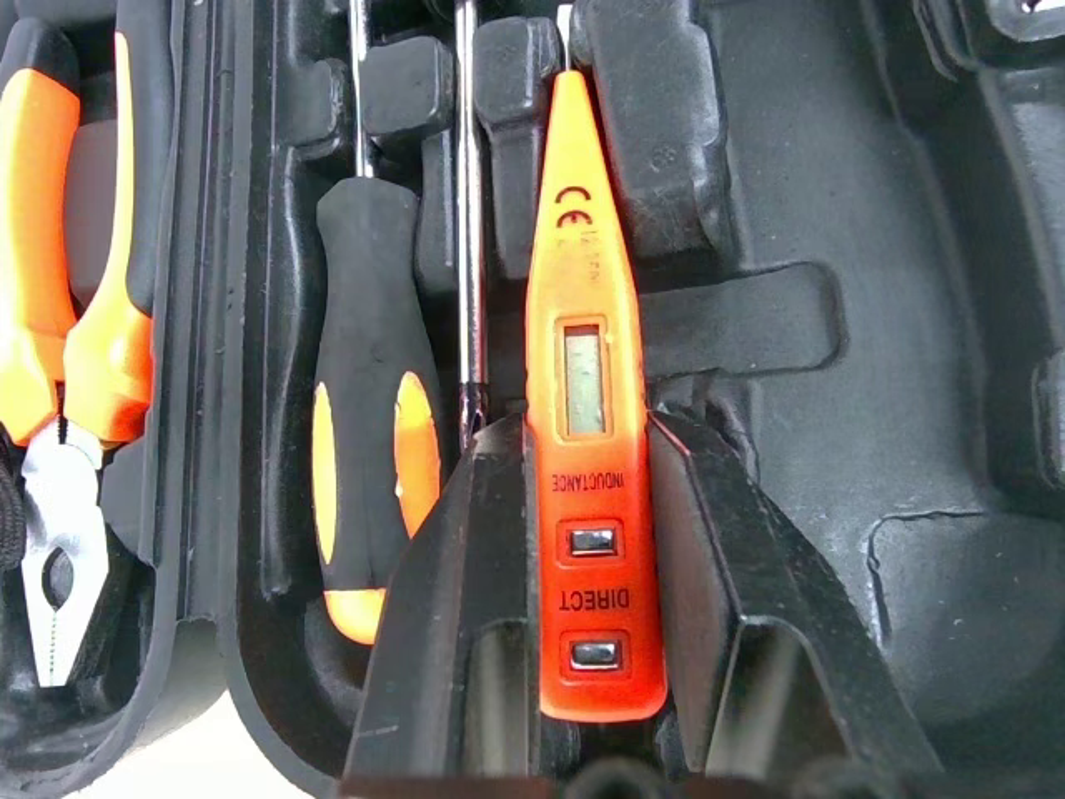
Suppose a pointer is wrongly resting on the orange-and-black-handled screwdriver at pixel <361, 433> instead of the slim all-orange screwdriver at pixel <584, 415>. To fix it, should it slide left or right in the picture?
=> Right.
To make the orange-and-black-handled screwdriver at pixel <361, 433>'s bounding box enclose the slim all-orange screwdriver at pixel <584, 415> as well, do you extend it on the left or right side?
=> Right.
